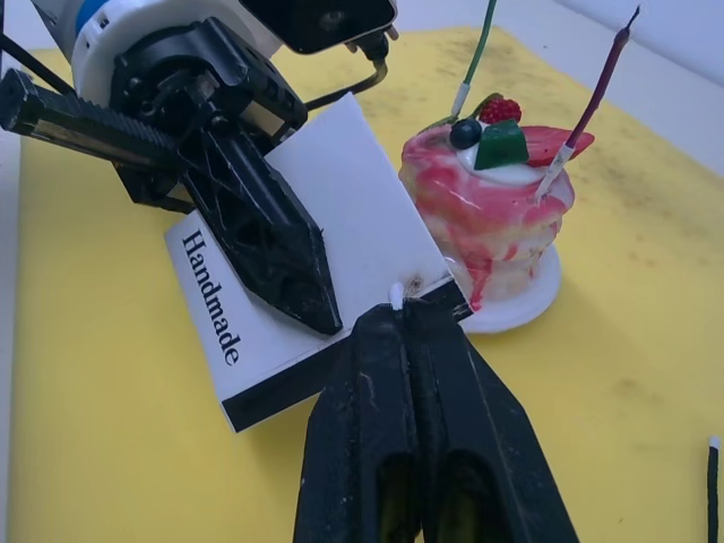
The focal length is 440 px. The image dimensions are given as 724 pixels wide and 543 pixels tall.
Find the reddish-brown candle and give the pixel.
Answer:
(596, 97)

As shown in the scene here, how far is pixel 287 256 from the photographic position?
0.419ft

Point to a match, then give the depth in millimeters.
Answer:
(396, 296), 101 millimeters

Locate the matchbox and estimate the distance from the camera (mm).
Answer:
(338, 243), 132 mm

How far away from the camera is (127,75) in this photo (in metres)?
0.141

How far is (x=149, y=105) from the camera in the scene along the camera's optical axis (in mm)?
145

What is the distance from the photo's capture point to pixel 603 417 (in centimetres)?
19.8

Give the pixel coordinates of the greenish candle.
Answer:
[475,58]

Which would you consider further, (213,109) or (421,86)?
(421,86)

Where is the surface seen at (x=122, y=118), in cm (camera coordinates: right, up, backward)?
(-7.4, 4.8, -13.5)

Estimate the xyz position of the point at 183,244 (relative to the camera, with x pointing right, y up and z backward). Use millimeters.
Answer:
(-61, 9, -153)

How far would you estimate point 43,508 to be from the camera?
0.149 meters

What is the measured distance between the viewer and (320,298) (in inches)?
5.03

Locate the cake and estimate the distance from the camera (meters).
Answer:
[487,232], 0.198 meters

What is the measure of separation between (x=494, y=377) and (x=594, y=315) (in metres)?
0.202

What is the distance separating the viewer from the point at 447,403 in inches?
2.53

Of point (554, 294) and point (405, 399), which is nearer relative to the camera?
point (405, 399)

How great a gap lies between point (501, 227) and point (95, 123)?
15.7cm

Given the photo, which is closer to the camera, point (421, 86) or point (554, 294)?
point (554, 294)

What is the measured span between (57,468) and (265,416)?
8.5cm

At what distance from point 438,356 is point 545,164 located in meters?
0.160

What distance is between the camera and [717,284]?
10.85 inches
